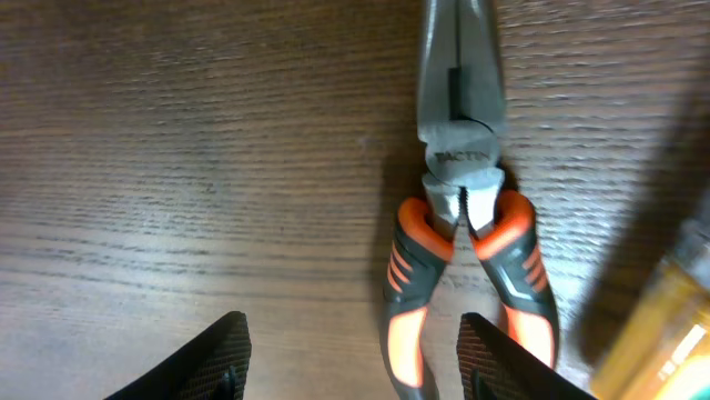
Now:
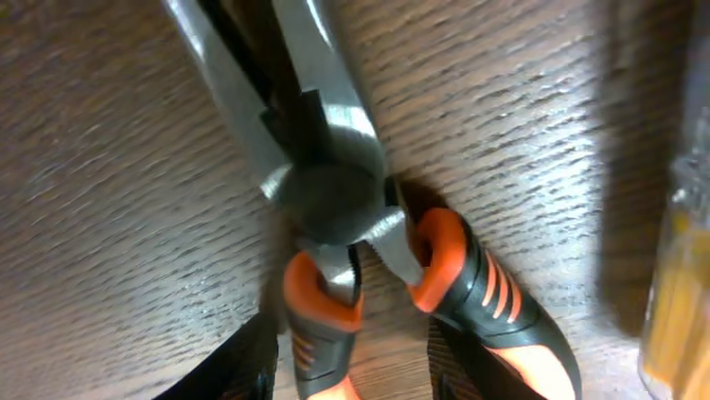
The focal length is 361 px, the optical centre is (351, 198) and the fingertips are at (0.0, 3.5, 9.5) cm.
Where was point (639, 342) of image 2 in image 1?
[591, 369]
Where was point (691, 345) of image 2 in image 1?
[628, 378]
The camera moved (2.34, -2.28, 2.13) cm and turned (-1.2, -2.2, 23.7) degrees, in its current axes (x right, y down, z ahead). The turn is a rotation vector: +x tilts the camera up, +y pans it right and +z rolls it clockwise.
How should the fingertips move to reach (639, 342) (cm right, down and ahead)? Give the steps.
In image 1: (591, 369)
Lens distortion: small
With the camera's turn undone = (591, 369) rotated by (1.2, 2.2, -23.7) degrees = (658, 249)
Parallax in y = 249 - 342 = -93 px
Pixels from centre = 249 - 198 = 51 px
Depth = (focal length * move down - pixels from centre * move ahead) / parallax = (361 * (-2.28) - 51 * 2.13) / (-93) = (-823.08 - 108.63) / (-93) = -931.71 / (-93) = 10.0 cm
Right of the camera = (x - centre x) * depth / focal length = (639 - 351) * 10.0 / 361 = 8.0 cm
Down from the camera = (y - centre y) * depth / focal length = (342 - 198) * 10.0 / 361 = 4.0 cm
Offset = (right, down, depth) - fingertips = (8.0, 4.0, 10.0) - (0.0, 3.5, 9.5) = (8.0, 0.5, 0.5) cm
If I closed now, would that point be between the fingertips? no
